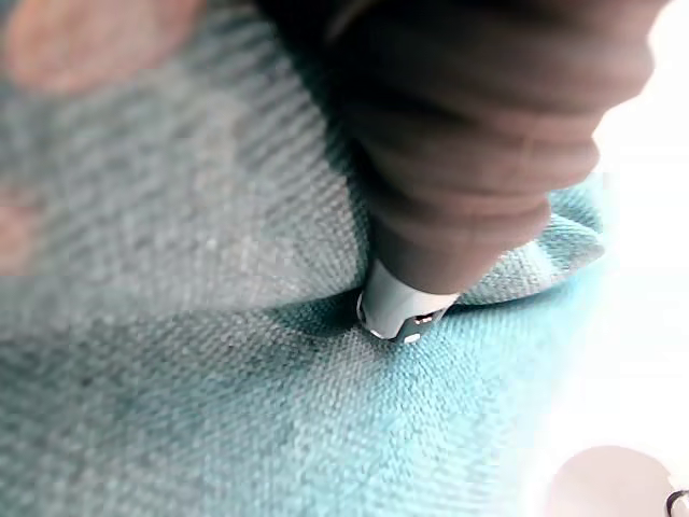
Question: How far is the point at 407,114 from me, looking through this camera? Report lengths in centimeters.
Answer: The point at 407,114 sits about 6.0 centimeters away.

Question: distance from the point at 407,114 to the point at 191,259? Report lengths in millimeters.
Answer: Straight line: 52 millimeters.

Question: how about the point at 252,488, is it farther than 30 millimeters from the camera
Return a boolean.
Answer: True

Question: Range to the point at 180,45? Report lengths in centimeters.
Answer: 5.4 centimeters or so.

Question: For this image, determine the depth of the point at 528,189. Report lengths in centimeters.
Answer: Depth: 6.9 centimeters.

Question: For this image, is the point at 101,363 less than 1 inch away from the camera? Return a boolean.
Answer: False

